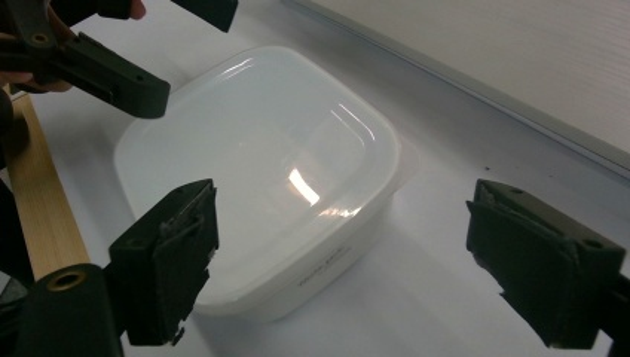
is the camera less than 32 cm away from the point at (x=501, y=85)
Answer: yes
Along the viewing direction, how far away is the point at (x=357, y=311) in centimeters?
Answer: approximately 16.2 cm
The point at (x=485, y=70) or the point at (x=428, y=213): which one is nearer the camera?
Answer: the point at (x=428, y=213)
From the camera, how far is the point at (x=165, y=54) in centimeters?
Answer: approximately 31.5 cm
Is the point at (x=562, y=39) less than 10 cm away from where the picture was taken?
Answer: no
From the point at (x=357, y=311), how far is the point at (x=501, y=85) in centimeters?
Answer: approximately 16.2 cm
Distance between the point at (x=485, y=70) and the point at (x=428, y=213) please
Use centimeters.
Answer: approximately 10.5 cm
